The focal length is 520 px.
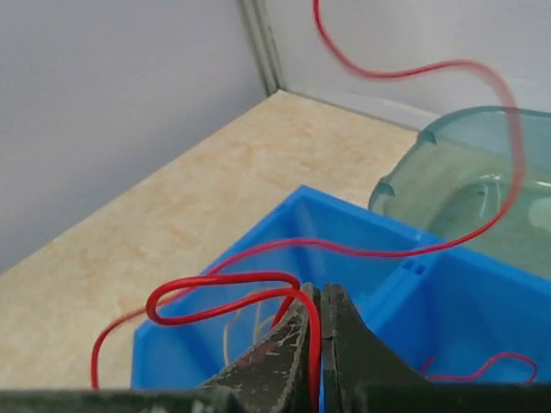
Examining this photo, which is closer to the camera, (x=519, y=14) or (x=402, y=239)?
(x=402, y=239)

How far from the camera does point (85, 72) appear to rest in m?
0.745

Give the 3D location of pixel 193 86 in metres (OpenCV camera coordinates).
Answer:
(-0.129, -0.193, 0.858)

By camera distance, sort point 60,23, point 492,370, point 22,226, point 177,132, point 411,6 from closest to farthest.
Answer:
point 492,370
point 411,6
point 60,23
point 22,226
point 177,132

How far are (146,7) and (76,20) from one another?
0.334 feet

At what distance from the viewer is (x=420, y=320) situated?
15.89 inches

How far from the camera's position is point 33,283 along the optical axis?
2.214 feet

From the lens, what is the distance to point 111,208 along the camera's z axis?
2.485 ft

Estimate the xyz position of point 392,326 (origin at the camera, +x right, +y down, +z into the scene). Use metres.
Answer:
(0.086, 0.088, 0.367)

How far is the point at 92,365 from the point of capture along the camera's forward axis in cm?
54.8

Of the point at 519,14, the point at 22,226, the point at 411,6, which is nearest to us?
the point at 519,14

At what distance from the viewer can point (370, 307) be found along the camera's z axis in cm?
36.8

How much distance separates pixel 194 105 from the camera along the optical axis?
2.862 feet

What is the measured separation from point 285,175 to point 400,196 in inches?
8.92

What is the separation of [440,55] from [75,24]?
0.482 m

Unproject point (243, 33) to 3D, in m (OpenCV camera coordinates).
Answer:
(-0.051, -0.289, 0.884)

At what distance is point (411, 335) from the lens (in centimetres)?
39.7

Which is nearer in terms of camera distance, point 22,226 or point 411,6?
point 411,6

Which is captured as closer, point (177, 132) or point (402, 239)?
point (402, 239)

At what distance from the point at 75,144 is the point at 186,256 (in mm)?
262

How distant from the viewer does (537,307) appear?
351mm

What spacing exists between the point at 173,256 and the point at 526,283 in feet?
1.391

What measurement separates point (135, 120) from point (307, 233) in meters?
0.420
